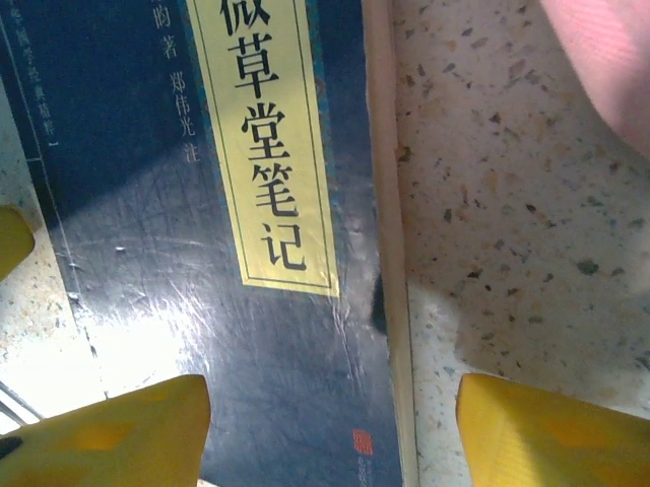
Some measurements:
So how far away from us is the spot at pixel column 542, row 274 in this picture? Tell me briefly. 0.088 m, roughly.
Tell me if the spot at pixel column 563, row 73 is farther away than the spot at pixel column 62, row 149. no
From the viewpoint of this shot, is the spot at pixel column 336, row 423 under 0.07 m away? no
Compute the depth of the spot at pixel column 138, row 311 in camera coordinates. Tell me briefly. Somewhere near 0.137 m.
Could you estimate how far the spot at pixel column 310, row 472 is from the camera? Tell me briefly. Estimated at 0.124 m.
